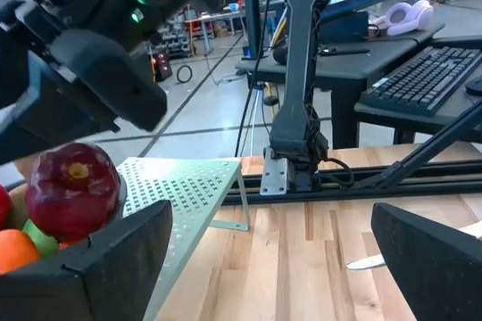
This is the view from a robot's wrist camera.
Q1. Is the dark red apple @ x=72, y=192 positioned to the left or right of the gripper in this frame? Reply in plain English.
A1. The dark red apple @ x=72, y=192? left.

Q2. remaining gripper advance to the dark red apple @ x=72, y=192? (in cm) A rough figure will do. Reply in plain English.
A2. Still 9 centimetres.

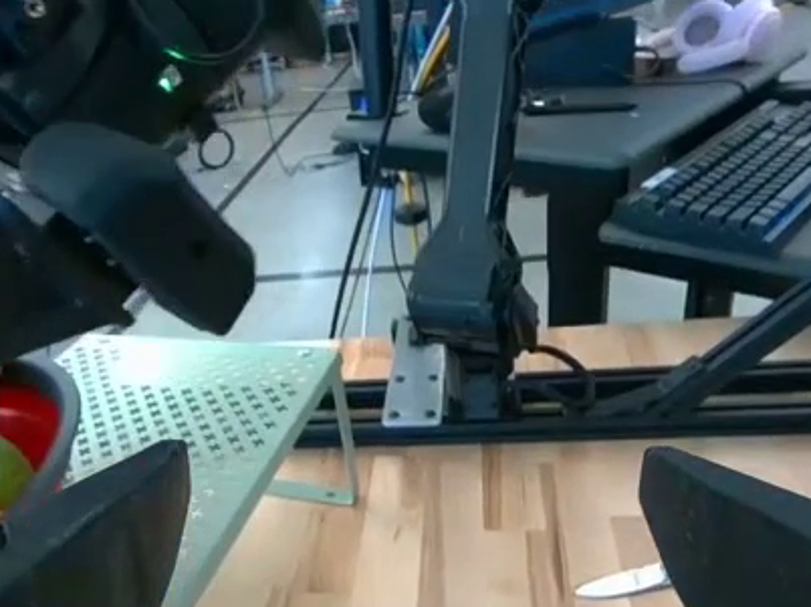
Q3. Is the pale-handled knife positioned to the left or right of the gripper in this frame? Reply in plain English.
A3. The pale-handled knife? right.

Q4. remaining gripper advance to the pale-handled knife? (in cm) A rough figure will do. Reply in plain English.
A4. Still 24 centimetres.

